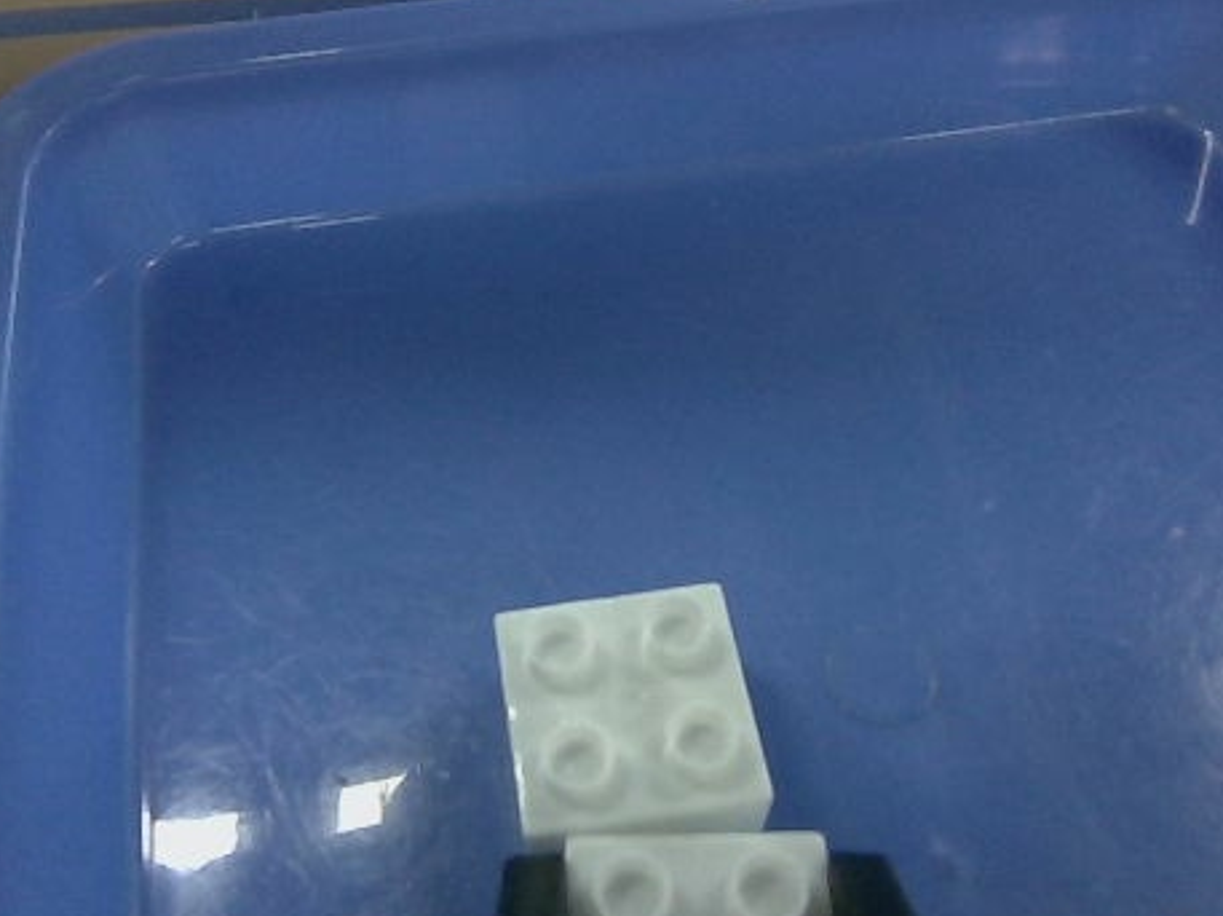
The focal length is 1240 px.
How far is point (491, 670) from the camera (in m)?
0.187
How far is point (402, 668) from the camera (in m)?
0.187
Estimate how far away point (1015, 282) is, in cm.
23.5
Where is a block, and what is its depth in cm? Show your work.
Location: (627, 692)
Opposite edges: (511, 736), (747, 704)
Size in pixels = sqrt((747 - 511)^2 + (736 - 704)^2) = 238 px
Actual size: about 3.1 cm
Distance from the camera = focal length * actual size / size in pixels = 1240 * 3.1 / 238 = 16.2 cm
